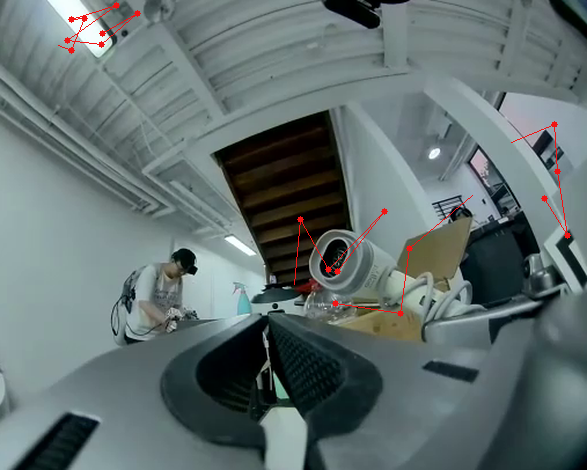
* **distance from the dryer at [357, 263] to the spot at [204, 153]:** 1.86 metres
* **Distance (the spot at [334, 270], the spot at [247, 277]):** 4.78 metres
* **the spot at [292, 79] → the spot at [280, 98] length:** 0.31 metres
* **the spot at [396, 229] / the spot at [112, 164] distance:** 2.63 metres
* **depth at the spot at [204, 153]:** 1.51 metres
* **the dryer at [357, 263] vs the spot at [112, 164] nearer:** the dryer at [357, 263]
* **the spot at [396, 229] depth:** 1.26 metres
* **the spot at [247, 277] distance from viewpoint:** 4.64 metres
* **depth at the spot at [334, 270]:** 0.18 metres
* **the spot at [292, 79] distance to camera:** 1.28 metres
